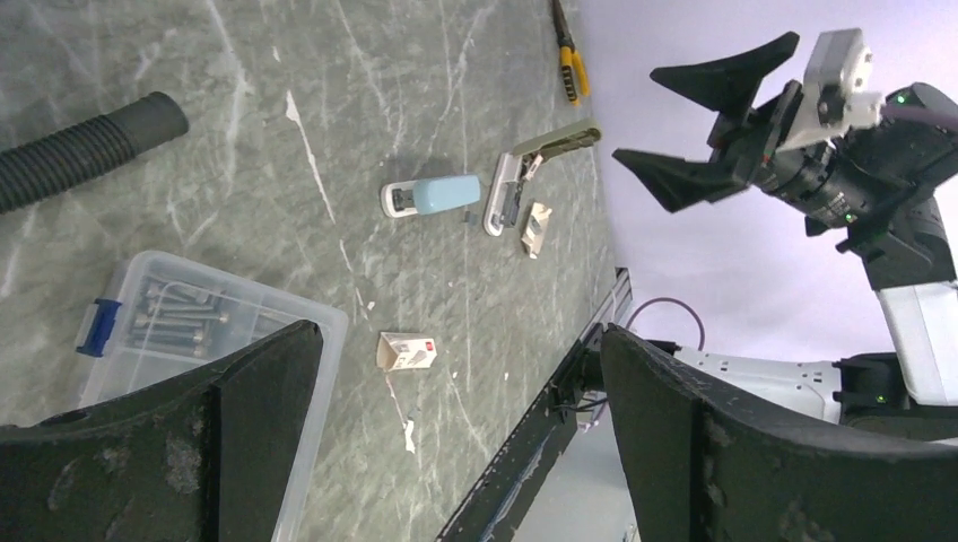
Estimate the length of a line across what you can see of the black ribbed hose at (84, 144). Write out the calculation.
Actual span ~ 2.5 cm
Endpoints: (77, 125), (97, 176)
Span in pixels = sqrt((97 - 77)**2 + (176 - 125)**2) = 55 px
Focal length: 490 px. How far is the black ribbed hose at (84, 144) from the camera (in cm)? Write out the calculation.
Depth = focal length * actual span / span in pixels = 490 * 2.5 / 55 = 22.3 cm
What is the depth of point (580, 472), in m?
0.800
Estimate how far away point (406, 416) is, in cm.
45.0
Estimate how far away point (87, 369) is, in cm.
21.9
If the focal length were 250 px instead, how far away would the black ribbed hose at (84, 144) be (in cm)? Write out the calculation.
Depth = focal length * actual span / span in pixels = 250 * 2.5 / 55 = 11.4 cm
